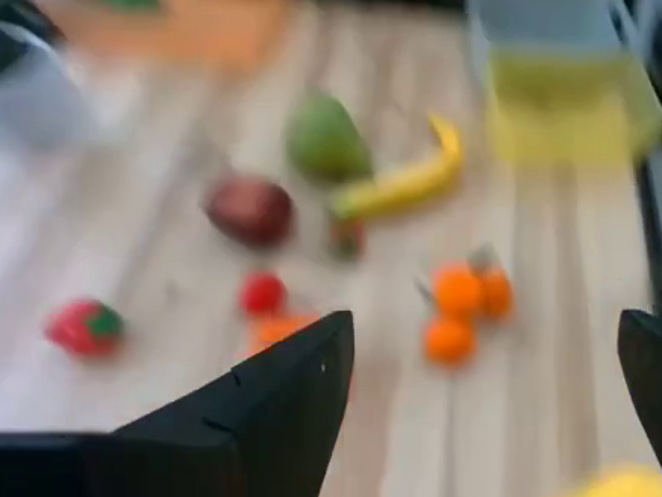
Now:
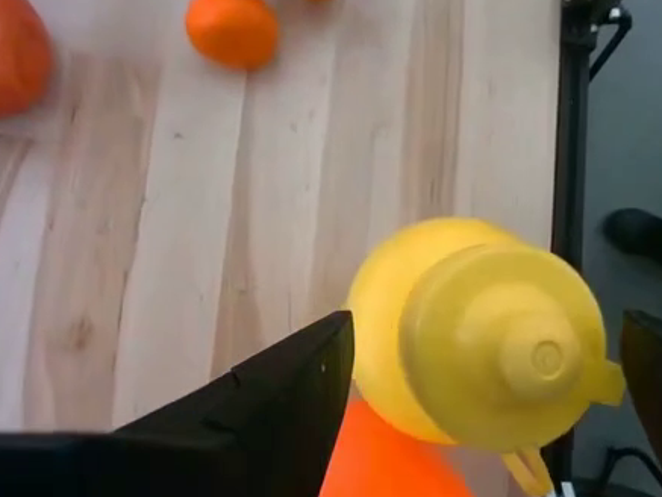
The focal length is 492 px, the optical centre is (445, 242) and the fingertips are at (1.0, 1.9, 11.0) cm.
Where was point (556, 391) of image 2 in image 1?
out of view
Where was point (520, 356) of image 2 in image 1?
out of view
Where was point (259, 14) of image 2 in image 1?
[466, 331]
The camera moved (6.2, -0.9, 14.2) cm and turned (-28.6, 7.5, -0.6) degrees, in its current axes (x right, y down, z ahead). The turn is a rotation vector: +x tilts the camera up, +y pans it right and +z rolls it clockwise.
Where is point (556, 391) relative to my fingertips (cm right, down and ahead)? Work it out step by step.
Match in image 1: out of view, so can't triangulate
Estimated depth ≈ 9.9 cm
Right of the camera = (x - centre x) × depth / focal length = (556 - 445) × 9.9 / 492 = 2.2 cm
Down from the camera = (y - centre y) × depth / focal length = (391 - 242) × 9.9 / 492 = 3.0 cm
Offset = (right, down, depth) - fingertips = (2.2, 3.0, 9.9) - (1.0, 1.9, 11.0) = (1.2, 1.1, -1.1) cm
Between the fingers? yes
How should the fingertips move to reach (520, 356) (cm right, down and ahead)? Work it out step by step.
Match in image 1: out of view, so can't triangulate
Estimated depth ≈ 9.6 cm
Right of the camera = (x - centre x) × depth / focal length = (520 - 445) × 9.6 / 492 = 1.5 cm
Down from the camera = (y - centre y) × depth / focal length = (356 - 242) × 9.6 / 492 = 2.2 cm
Offset = (right, down, depth) - fingertips = (1.5, 2.2, 9.6) - (1.0, 1.9, 11.0) = (0.5, 0.3, -1.4) cm
Between the fingers? yes
